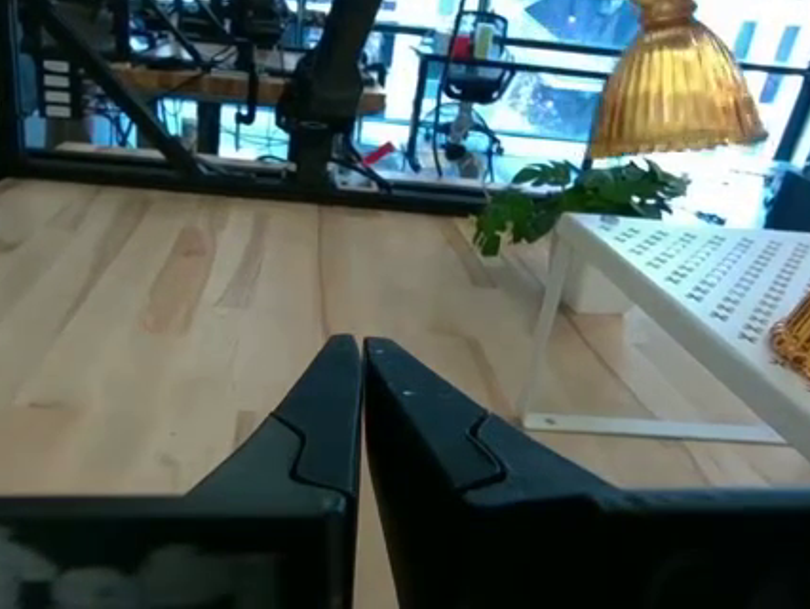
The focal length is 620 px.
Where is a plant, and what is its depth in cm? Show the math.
Location: (628, 191)
Opposite edges: (478, 218), (670, 174)
Span in the image = √((670 − 478)² + (218 − 174)²) = 197 px
Real span ≈ 16.3 cm
Distance = focal length × real span ÷ span in the image = 620 × 16.3 ÷ 197 = 51.3 cm
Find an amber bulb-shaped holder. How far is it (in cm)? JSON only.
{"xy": [679, 105], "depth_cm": 24.8}
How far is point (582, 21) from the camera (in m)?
3.403
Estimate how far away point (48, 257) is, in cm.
55.3
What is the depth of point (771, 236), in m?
0.335
